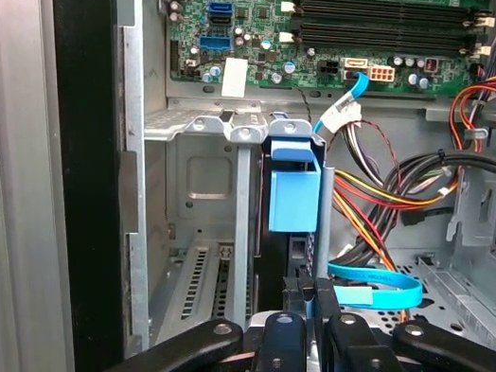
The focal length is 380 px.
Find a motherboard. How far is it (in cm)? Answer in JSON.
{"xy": [314, 2], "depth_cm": 27.1}
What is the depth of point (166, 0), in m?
0.262
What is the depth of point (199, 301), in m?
0.229
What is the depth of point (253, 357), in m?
0.099
